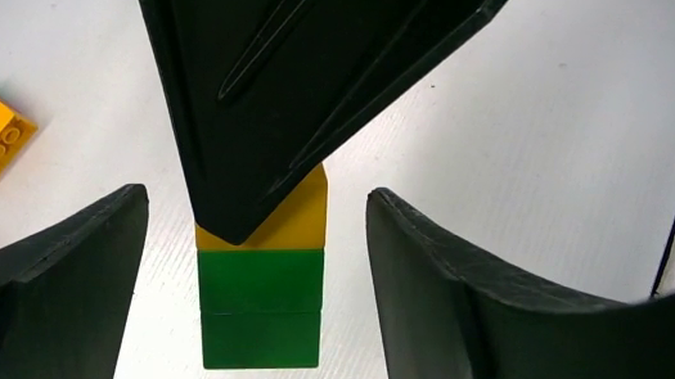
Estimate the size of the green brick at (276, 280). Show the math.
Real span: about 3.1 cm
Edge pixels: (200, 282), (322, 280)
Span in the image = sqrt((322 - 200)^2 + (282 - 280)^2) = 122 px
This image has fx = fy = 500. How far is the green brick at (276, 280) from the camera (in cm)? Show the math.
Distance = focal length * real span / span in the image = 500 * 3.1 / 122 = 12.7 cm
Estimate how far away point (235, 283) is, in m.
0.129
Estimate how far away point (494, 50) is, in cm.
35.8
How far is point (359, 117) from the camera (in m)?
0.095
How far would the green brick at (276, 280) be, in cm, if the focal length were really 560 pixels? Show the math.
Distance = focal length * real span / span in the image = 560 * 3.1 / 122 = 14.2 cm
